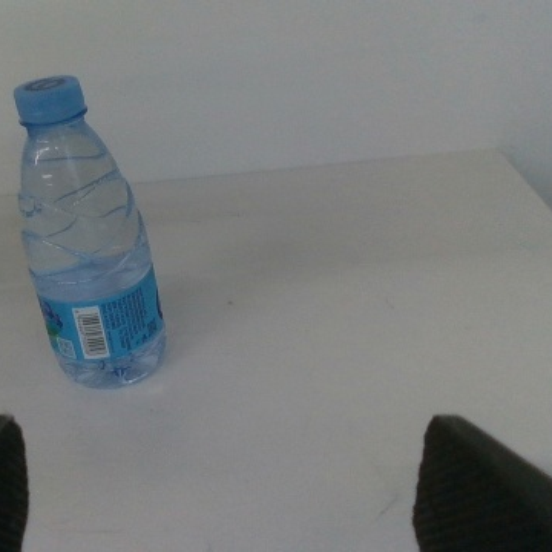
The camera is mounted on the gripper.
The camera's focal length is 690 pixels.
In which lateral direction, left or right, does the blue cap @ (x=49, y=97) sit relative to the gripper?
left
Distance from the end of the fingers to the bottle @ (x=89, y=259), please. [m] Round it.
0.24
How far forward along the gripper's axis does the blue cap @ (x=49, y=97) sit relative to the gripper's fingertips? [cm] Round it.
22
